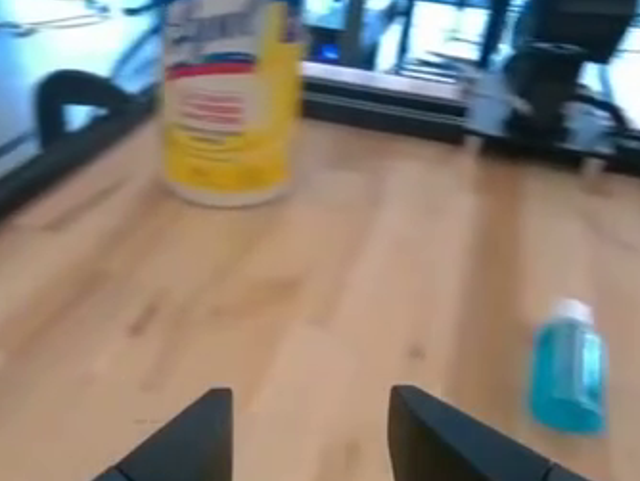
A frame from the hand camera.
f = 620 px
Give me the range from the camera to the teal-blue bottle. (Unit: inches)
13.0

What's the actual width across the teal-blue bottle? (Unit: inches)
1.5

